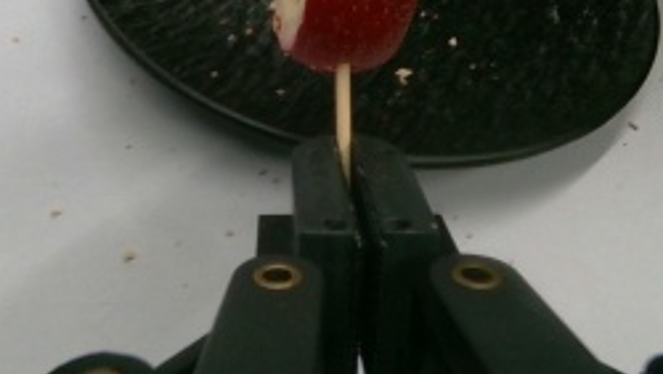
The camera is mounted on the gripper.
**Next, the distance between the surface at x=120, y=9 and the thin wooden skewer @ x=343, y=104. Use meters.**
About 0.097 m apart.

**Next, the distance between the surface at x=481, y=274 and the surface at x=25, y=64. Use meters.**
About 0.161 m apart.

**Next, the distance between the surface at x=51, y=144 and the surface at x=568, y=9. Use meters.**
About 0.182 m apart.

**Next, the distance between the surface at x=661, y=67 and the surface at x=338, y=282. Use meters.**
About 0.200 m apart.

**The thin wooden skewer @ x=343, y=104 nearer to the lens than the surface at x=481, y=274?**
No.

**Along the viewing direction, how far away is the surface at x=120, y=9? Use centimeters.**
About 16.4 cm from the camera.

